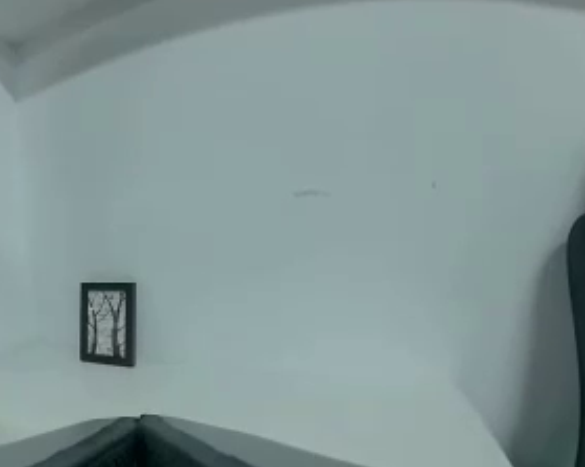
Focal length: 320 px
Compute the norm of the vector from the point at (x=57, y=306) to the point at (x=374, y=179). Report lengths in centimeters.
Roughly 61.4cm.
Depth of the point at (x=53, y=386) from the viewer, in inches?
Roughly 14.1in.
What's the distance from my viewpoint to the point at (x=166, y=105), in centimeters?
Roughly 47.8cm.
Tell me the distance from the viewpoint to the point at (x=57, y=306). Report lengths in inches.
Roughly 19.8in.
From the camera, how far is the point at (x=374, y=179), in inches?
Roughly 18.7in.
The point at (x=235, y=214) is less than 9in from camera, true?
No.
